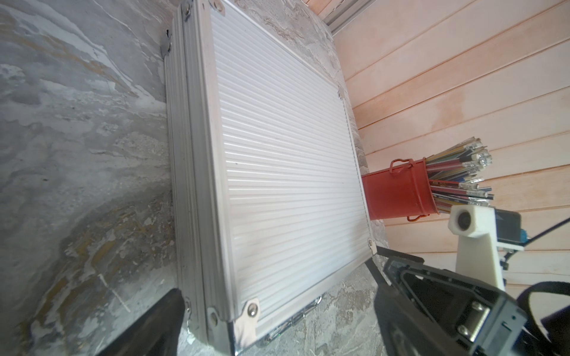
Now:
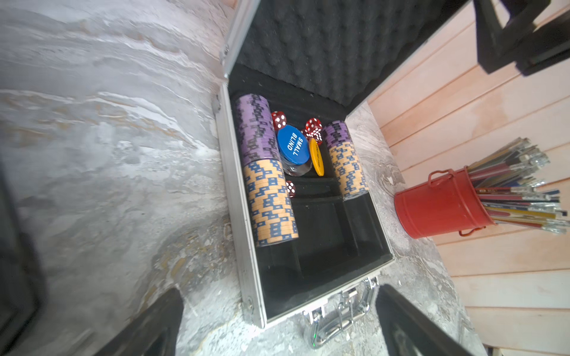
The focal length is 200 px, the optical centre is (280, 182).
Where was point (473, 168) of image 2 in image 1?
[430, 160]
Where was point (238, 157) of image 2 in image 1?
moved
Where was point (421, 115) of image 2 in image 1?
[391, 102]
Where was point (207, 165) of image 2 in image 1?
[152, 121]
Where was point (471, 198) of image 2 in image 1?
[424, 188]
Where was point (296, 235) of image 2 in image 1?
moved
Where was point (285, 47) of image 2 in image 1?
out of view
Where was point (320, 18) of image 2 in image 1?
out of view
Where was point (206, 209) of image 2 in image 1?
[148, 180]
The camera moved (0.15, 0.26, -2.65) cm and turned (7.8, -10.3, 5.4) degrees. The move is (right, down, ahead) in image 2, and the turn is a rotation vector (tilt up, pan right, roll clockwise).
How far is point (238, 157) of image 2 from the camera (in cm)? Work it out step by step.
Same point in image 1: it moved, so can't triangulate
Estimated depth ≈ 16.8 cm
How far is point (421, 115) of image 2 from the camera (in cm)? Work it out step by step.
Same point in image 1: (391, 102)
Lens distortion: small
Without the rotation = (391, 102) rotated by (-7.8, 10.3, -5.4) degrees = (429, 112)
Shift in x = 429 - 421 = 8 px, too small to triangulate
Estimated depth ≈ 47.2 cm
